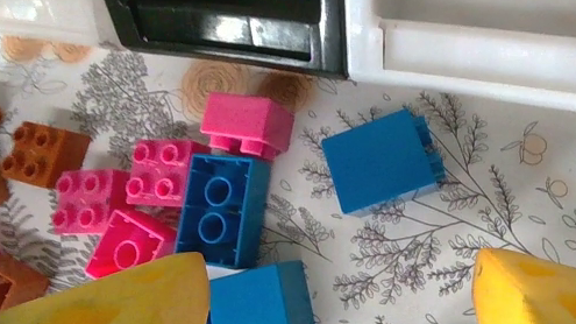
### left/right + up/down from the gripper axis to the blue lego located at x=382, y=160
Right: 0.018 m, down: 0.025 m.

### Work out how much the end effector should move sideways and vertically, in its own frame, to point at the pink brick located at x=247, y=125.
Left: 0.039 m, down: 0.022 m.

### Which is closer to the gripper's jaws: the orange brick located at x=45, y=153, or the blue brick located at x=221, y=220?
The blue brick.

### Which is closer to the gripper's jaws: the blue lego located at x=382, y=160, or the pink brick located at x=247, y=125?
The blue lego.

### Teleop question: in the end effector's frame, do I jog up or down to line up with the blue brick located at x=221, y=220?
Down.

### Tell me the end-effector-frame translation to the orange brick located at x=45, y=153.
Left: 0.153 m, down: 0.054 m, forward: 0.136 m.

